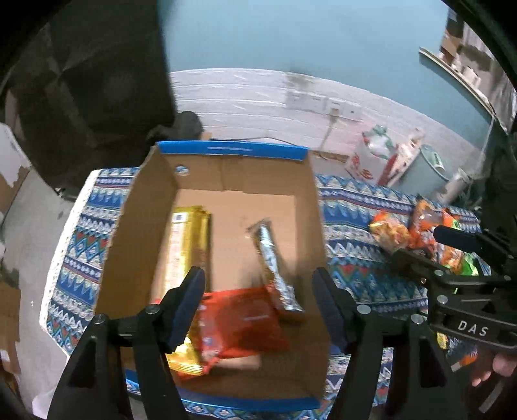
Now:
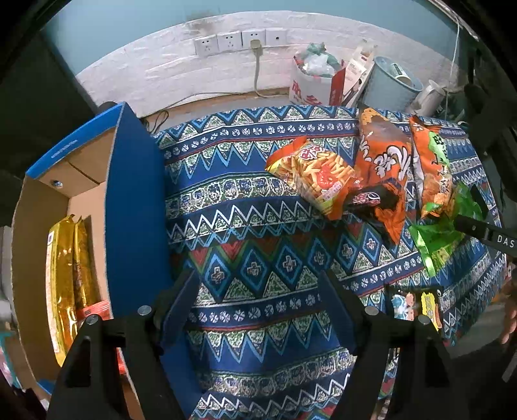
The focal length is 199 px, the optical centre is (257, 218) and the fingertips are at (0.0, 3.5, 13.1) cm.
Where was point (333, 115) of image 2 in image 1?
[400, 198]
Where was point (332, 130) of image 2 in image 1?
[398, 209]
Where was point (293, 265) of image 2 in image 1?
[374, 286]
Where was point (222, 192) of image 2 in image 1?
[342, 232]
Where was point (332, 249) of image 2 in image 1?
[392, 283]
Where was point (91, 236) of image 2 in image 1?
[211, 231]
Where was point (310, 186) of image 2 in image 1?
[392, 241]
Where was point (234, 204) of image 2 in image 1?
[349, 242]
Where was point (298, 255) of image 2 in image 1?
[376, 281]
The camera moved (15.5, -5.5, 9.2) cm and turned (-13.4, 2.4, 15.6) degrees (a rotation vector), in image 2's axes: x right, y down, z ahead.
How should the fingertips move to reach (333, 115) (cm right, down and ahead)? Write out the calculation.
Match in image 1: (400, 198)
Lens distortion: too large to triangulate
Estimated depth ≈ 24.1 cm
Right of the camera ≈ 10.9 cm
Down from the camera ≈ -14.7 cm
From the fingertips = (right, down, depth) - fingertips = (10.9, -14.7, 24.1) - (0.0, 3.5, 13.1) = (10.9, -18.2, 11.0) cm
If I closed now, would that point be between the fingertips? no
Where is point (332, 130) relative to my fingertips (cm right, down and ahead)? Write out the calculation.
Match in image 1: (398, 209)
Lens distortion: too large to triangulate
Estimated depth ≈ 24.3 cm
Right of the camera ≈ 10.5 cm
Down from the camera ≈ -12.2 cm
From the fingertips = (right, down, depth) - fingertips = (10.5, -12.2, 24.3) - (0.0, 3.5, 13.1) = (10.5, -15.7, 11.2) cm
If I closed now, would that point be between the fingertips? no
